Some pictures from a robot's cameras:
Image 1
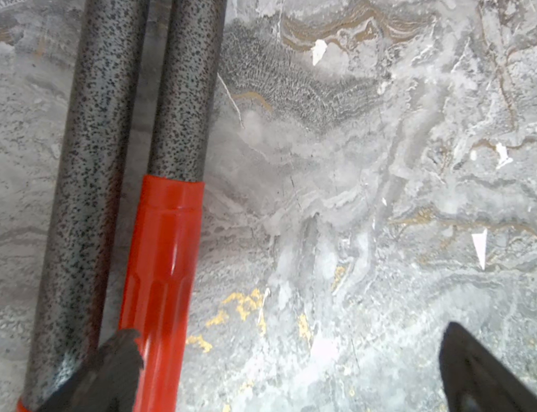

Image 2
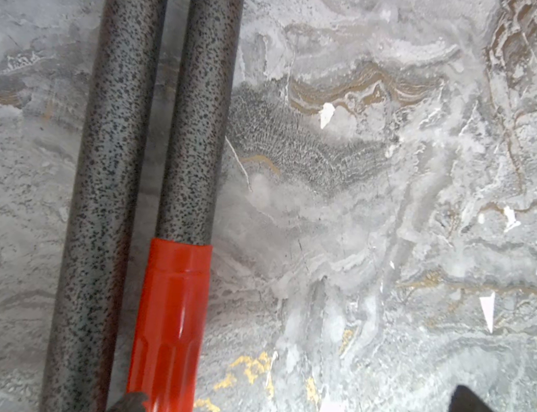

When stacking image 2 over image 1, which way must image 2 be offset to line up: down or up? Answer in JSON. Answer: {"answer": "up"}
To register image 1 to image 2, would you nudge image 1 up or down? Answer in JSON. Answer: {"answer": "down"}
